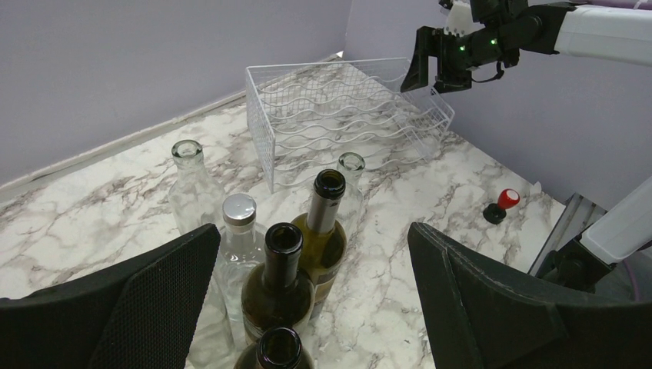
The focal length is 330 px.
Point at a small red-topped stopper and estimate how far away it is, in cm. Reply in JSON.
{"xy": [508, 199], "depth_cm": 63.7}
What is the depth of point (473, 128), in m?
0.867
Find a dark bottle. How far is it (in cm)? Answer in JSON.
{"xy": [277, 353], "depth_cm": 20.5}
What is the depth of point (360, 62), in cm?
100.7
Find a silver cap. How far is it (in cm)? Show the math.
Pixel: (238, 207)
Edges: (223, 209), (255, 209)
Size in pixels = 255 - 223 = 32 px
Actual size ≈ 3.1 cm
Depth = focal length * actual size / size in pixels = 330 * 3.1 / 32 = 32.0 cm
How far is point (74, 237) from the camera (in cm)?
52.4
